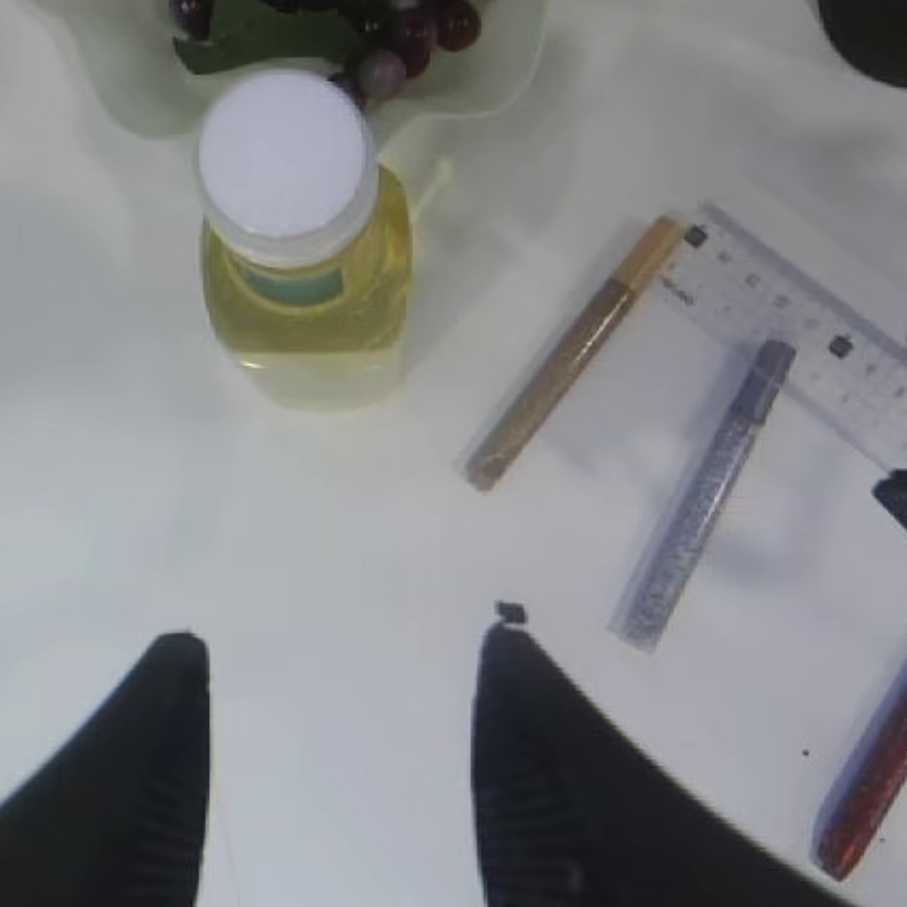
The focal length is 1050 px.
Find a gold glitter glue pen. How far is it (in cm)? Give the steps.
Pixel: (612, 302)
Edge pixels: (471, 485), (675, 220)
Size in the image = √((675 − 471)² + (485 − 220)²) = 334 px
Real size ≈ 13.3 cm
Distance from the camera = focal length × real size ÷ size in the image = 1050 × 13.3 ÷ 334 = 41.8 cm
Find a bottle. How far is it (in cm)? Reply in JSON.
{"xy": [309, 221], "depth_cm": 22.7}
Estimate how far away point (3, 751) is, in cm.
41.6
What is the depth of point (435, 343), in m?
0.42
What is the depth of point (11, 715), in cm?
41.7
